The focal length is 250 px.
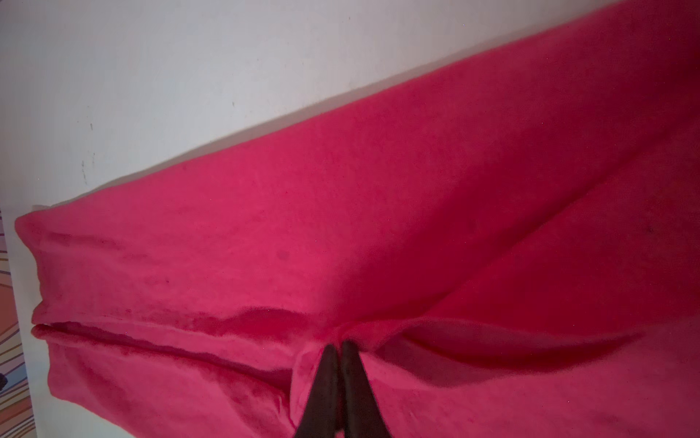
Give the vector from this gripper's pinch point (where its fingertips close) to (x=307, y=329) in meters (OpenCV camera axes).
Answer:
(-0.017, 0.010, 0.048)

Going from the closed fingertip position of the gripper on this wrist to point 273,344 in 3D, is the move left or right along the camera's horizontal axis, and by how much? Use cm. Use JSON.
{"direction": "left", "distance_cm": 3.8}

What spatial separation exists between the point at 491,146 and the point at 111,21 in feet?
1.008

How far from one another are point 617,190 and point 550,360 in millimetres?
64

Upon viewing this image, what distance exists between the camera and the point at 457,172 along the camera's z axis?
0.335ft

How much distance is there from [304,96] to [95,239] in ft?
0.874

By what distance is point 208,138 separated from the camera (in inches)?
6.63

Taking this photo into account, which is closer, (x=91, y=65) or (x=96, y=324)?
(x=91, y=65)

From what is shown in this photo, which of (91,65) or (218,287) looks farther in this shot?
(91,65)

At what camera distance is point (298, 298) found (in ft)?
0.465

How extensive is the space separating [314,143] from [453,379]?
0.125 m

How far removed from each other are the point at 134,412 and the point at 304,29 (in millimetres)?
350

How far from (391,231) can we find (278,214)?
0.065m

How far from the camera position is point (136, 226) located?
0.691 ft

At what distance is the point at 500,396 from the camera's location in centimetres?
10.6

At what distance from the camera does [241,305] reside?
161 millimetres

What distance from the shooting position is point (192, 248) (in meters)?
0.178

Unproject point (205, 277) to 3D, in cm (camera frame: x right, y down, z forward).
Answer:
(-9.4, 4.0, 17.3)

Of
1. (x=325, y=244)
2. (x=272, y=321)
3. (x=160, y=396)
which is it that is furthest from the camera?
(x=160, y=396)

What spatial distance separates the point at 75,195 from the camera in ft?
0.877

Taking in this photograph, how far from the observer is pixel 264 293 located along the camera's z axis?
0.151 m

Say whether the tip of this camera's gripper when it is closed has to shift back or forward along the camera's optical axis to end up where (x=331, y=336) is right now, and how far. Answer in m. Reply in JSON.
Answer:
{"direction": "forward", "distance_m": 0.040}

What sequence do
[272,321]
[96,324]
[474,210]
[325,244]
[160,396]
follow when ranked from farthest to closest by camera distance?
[96,324], [160,396], [272,321], [325,244], [474,210]

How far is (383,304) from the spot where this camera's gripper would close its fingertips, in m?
0.040

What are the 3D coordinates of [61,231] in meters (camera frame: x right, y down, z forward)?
(-0.319, 0.015, 0.282)

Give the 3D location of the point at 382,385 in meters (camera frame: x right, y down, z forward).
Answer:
(0.023, 0.083, 0.130)
